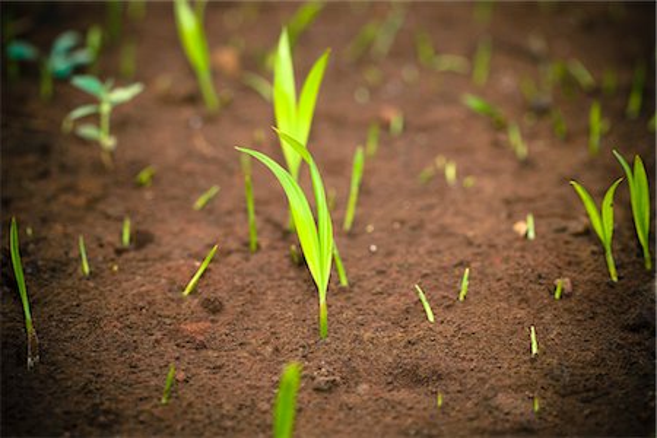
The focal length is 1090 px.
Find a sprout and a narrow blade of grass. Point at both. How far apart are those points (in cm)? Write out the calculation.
Sprout: pixel (305, 219), depth ≈ 42.9 cm
Narrow blade of grass: pixel (199, 272), depth ≈ 46.4 cm
Gap in the image plane ≈ 5.2 cm
Depth gap = 46.4 - 42.9 = 3.5 cm
Straight-line distance = √(gap in the image plane² + depth gap²) = √(5.2² + 3.5²) = 6.3 cm
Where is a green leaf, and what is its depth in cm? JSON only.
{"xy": [590, 209], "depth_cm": 46.0}
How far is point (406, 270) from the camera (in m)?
0.486
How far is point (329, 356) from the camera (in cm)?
44.1
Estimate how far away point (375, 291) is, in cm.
47.5
